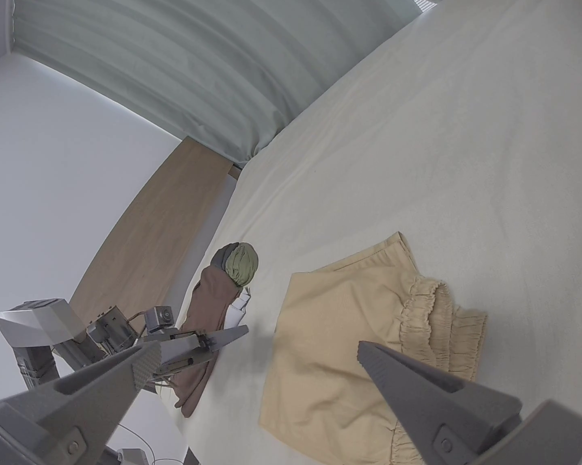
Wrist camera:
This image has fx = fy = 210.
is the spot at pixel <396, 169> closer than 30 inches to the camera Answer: yes
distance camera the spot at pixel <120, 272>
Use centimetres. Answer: about 77.4 centimetres
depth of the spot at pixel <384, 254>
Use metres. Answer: about 0.266 metres
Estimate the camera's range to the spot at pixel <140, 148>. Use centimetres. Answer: about 108.2 centimetres
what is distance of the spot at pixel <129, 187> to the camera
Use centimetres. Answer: about 95.9 centimetres
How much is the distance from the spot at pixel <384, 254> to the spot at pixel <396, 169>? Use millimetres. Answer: about 163 millimetres
